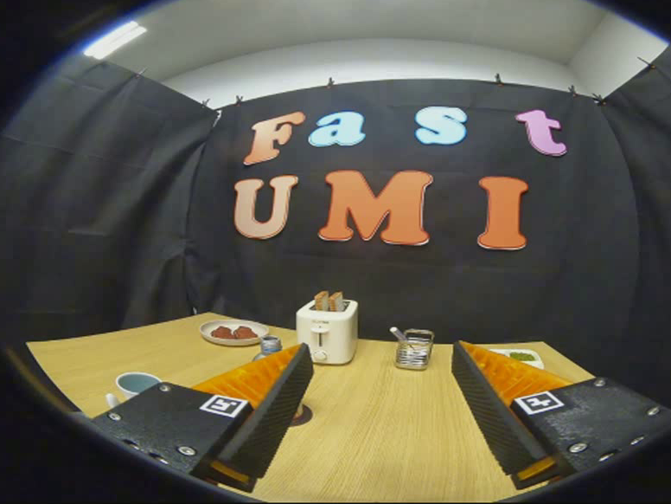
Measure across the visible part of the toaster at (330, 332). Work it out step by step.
True size ≈ 14.1 cm
Edge pixels: (297, 332), (357, 332)
Apparent size = 357 - 297 = 60 px
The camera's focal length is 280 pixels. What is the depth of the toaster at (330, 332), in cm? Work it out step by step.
Distance = focal length · true size / apparent size = 280 · 14.1 / 60 = 65.8 cm
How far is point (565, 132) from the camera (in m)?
0.779
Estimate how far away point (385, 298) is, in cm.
90.1
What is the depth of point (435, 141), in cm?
87.4
